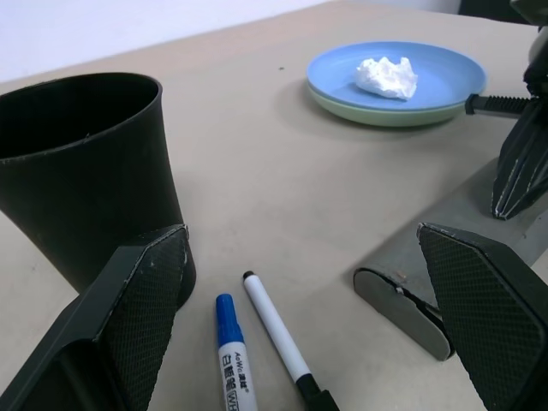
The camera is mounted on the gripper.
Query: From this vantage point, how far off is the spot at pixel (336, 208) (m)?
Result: About 0.241 m
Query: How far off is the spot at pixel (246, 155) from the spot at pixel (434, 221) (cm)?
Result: About 17.1 cm
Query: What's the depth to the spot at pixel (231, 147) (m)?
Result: About 0.315 m
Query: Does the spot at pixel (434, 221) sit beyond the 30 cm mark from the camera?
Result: No
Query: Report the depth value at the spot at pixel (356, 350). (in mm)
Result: About 160 mm
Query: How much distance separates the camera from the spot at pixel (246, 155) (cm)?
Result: About 30.3 cm
